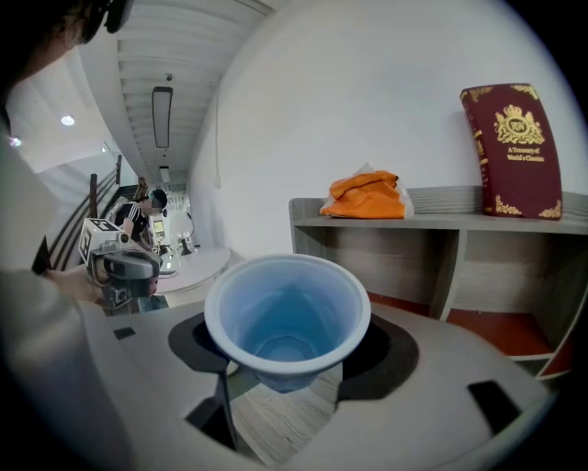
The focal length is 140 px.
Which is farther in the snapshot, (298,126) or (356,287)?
(298,126)

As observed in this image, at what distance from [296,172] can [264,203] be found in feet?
0.802

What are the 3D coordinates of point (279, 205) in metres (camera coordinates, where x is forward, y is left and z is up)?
(0.565, 0.056, 0.111)

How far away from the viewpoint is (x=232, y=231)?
101.3 cm

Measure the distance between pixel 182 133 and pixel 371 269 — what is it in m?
3.241

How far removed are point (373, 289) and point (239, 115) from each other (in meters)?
1.154

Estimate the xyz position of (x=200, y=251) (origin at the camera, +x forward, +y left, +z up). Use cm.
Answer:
(114.6, 86.3, -18.0)

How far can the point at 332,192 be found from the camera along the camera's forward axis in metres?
0.262

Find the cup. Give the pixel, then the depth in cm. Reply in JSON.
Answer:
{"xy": [287, 316], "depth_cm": 11.1}

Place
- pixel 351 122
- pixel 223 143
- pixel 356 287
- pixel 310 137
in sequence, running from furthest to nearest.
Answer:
pixel 223 143 → pixel 310 137 → pixel 351 122 → pixel 356 287

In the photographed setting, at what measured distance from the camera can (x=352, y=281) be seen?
9.0 cm

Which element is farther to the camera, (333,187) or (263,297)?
(333,187)

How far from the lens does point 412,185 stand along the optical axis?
23.3cm

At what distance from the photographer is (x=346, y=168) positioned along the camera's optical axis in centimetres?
33.6

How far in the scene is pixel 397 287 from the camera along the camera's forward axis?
11.17 inches

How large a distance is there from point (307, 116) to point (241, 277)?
20.48 inches

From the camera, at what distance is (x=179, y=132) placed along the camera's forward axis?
1.699 m

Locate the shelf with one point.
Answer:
(442,199)

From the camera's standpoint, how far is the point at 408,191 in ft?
0.771
